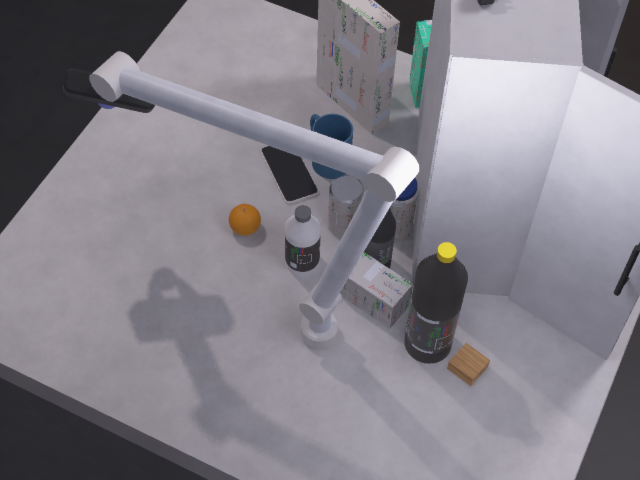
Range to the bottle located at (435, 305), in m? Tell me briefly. About 1.88 metres from the camera.
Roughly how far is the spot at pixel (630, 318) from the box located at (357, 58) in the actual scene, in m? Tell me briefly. The distance is about 0.73 metres.
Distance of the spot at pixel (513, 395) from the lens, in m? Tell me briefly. That's 2.01 metres.
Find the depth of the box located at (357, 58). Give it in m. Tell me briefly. Maybe 2.22 metres.
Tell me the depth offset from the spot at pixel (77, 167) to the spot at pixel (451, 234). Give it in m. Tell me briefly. About -0.31 metres.
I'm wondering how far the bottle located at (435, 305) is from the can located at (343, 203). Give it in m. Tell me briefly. roughly 0.32 metres
